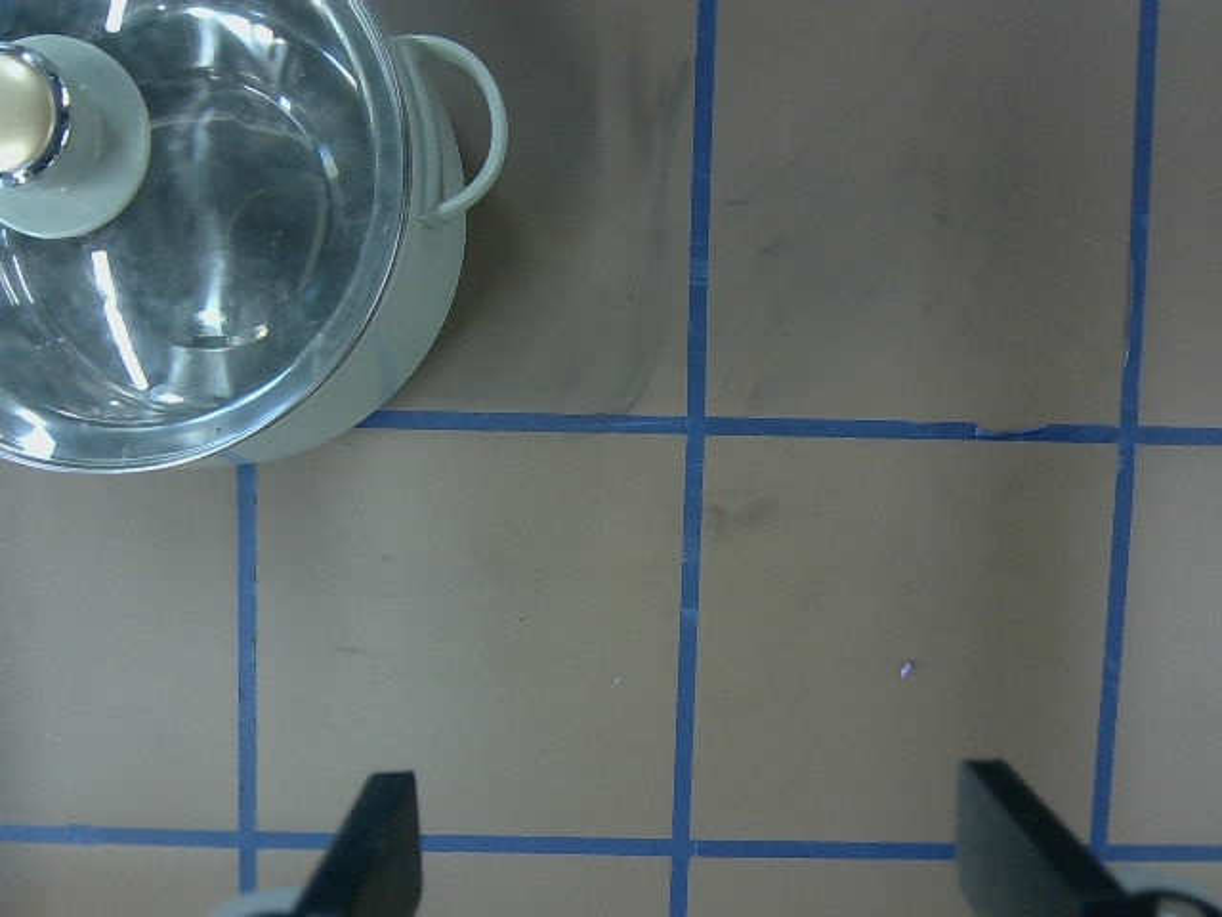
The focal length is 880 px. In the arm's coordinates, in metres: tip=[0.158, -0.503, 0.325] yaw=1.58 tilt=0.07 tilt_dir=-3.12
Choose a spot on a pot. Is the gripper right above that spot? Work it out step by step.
Pot: at (235, 195)
Going straight down, the gripper lands at: (640, 551)
Offset right in the image ~ -0.185 m
Offset up in the image ~ 0.178 m
Image right, in the arm's axes = (cos(yaw), sin(yaw)) = (cos(1.58), sin(1.58)) = (-0.009, 1.000)
Image up, in the arm's axes = (-sin(yaw), cos(yaw)) = (-1.000, -0.009)
Move = offset right * image right + offset up * image up = -0.185 * (-0.009, 1.000) + 0.178 * (-1.000, -0.009) = (-0.176, -0.187) m
Goal = tip + move = (0.158, -0.503) + (-0.176, -0.187) = (-0.018, -0.690) m
Distance to move = sqrt((-0.176)**2 + (-0.187)**2) = 0.257 m
Lined up (within 0.02 m)? 0.257 >= 0.02, so no
